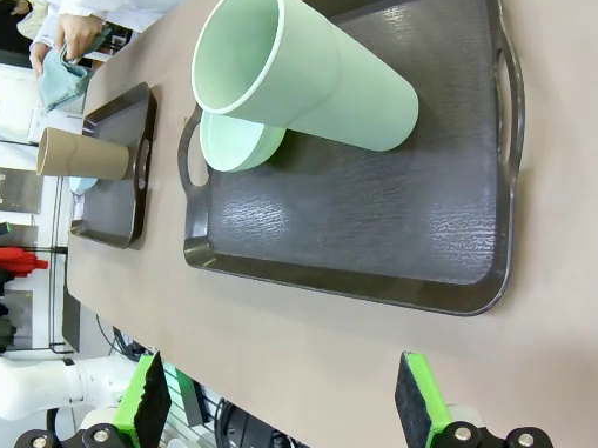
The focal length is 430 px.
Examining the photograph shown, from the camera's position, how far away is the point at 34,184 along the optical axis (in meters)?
3.717

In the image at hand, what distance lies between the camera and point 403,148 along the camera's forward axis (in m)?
0.334

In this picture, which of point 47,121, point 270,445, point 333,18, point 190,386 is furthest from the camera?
point 47,121

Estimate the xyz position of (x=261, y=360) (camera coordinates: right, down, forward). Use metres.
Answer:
(-0.039, 0.146, 0.439)

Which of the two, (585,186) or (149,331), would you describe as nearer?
(585,186)

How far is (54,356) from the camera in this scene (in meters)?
3.770

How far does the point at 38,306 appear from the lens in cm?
370.5

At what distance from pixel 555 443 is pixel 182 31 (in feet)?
2.339

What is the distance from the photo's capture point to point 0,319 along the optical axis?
3308 mm

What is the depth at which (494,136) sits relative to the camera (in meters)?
0.280

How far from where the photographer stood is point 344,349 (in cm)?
36.2

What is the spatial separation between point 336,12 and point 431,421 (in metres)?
0.391

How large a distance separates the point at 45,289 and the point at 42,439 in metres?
4.494

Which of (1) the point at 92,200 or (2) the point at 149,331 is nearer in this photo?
(2) the point at 149,331

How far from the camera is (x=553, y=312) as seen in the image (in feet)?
0.791

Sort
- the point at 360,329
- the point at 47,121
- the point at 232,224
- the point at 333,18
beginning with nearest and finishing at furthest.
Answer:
the point at 360,329
the point at 333,18
the point at 232,224
the point at 47,121

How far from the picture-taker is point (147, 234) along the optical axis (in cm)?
64.9

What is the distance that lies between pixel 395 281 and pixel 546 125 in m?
0.164

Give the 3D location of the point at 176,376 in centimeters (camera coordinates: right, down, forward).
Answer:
(-25.3, 31.7, 82.2)

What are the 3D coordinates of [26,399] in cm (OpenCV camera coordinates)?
(-56.9, 36.4, 71.0)

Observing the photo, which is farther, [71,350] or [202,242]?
[71,350]

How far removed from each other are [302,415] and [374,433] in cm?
8.6

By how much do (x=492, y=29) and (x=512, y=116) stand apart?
0.089m
